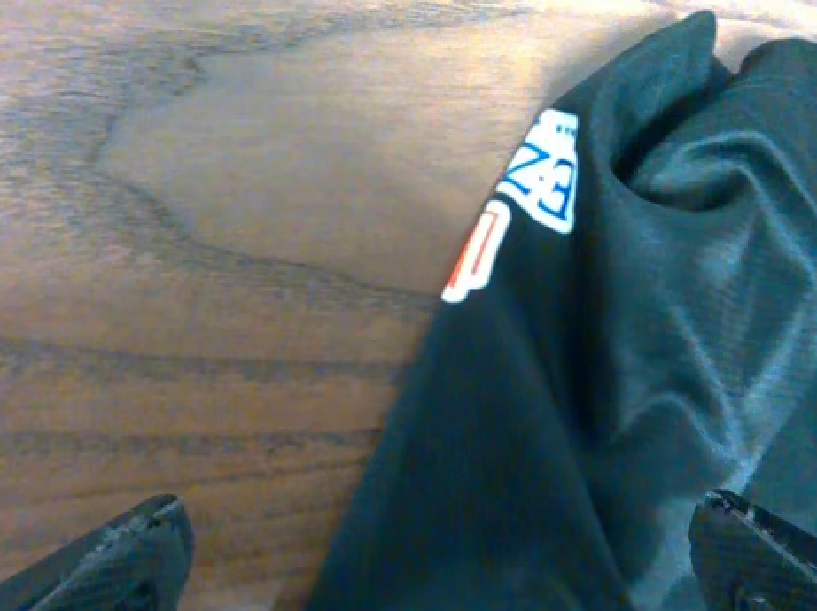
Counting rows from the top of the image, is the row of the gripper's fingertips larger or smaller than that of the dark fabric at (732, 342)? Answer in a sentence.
The row number is larger for the gripper's fingertips.
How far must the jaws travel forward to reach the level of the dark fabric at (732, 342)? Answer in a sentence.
To be level with the dark fabric at (732, 342), the gripper must still advance 5.2 cm.
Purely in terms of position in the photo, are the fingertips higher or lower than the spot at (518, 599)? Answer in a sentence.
In the photo, the fingertips appear higher than the spot at (518, 599).
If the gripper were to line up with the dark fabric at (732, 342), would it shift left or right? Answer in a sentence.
In this image, the dark fabric at (732, 342) sits on the gripper's right.
